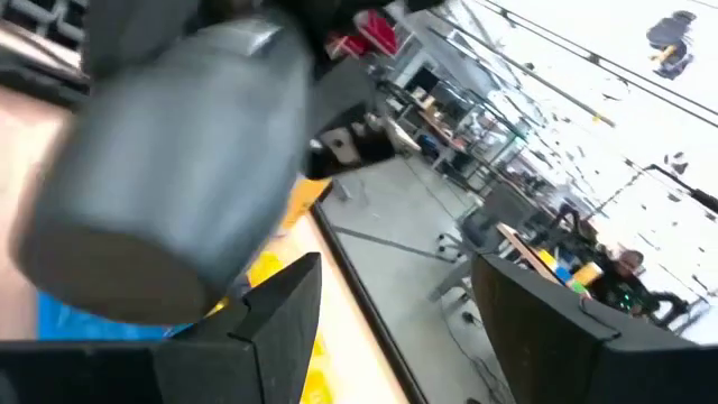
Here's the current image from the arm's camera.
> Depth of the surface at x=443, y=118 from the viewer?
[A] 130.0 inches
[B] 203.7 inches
B
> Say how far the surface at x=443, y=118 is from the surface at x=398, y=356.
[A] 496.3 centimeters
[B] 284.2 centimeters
A
